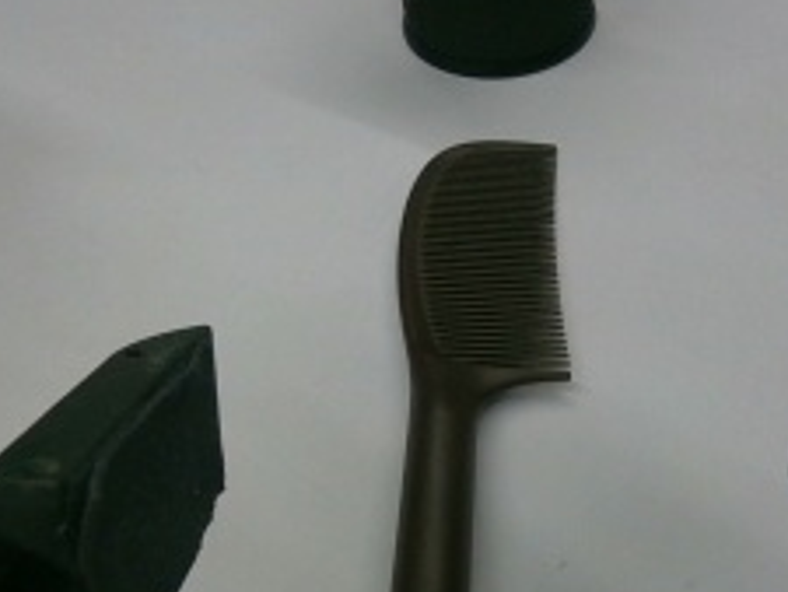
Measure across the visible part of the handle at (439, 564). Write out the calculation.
True size ≈ 1.7 cm
Edge pixels: (397, 563), (467, 566)
Size in pixels = √((467 - 397)² + (566 - 563)²) = 70 px
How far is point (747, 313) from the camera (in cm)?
22.9
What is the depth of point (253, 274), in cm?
25.5
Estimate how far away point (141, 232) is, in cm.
27.2
